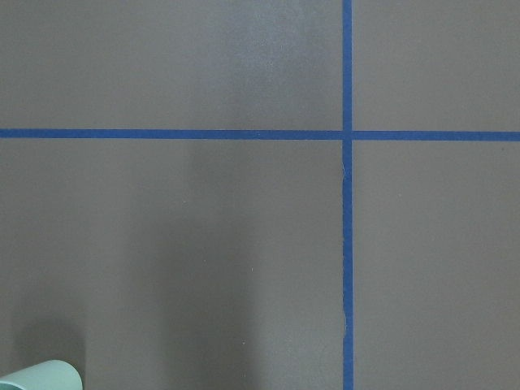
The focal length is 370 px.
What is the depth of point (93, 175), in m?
0.40
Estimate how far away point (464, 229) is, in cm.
38.7
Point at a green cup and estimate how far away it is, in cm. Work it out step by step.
Pixel: (53, 374)
Opposite edges: (7, 374), (79, 374)
Size in pixels = 79 - 7 = 72 px
Real size ≈ 6.7 cm
Distance = focal length · real size / size in pixels = 370 · 6.7 / 72 = 34.4 cm
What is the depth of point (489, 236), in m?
0.39
